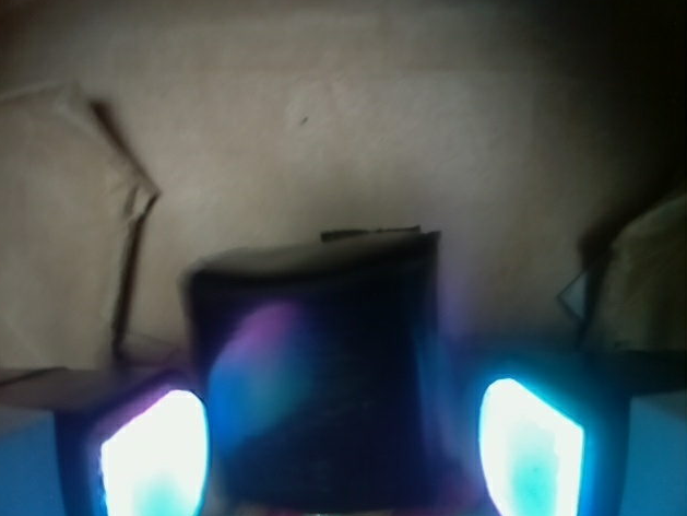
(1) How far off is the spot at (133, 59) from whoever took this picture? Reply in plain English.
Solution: The z-distance from the camera to the spot at (133, 59) is 6.9 cm.
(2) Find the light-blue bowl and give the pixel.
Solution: This photo doesn't show any light-blue bowl.
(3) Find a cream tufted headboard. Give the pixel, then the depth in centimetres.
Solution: I can't find the cream tufted headboard in this picture.
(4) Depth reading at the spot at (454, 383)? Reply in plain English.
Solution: Relative to the camera, the spot at (454, 383) sits at a depth of 7.8 cm.
